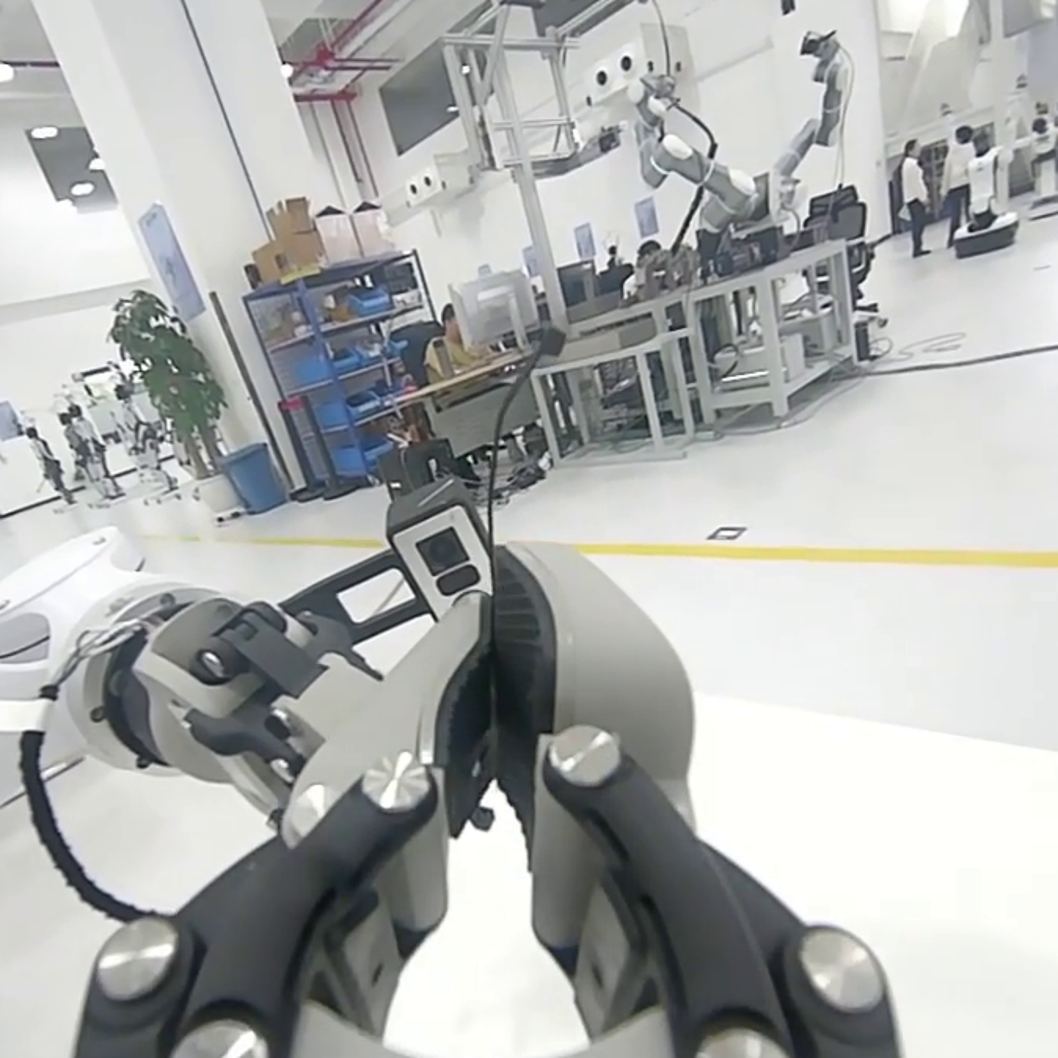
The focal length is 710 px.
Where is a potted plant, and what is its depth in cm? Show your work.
Position in the image: (153, 339)
Opposite edges: (126, 297), (222, 452)
Span in the image = √((222 − 126)² + (452 − 297)²) = 182 px
Physical span ≈ 127.3 cm
Depth = focal length × physical span ÷ span in the image = 710 × 127.3 ÷ 182 = 496.6 cm
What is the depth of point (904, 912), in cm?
38.6
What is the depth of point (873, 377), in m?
4.024
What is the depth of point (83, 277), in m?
6.374
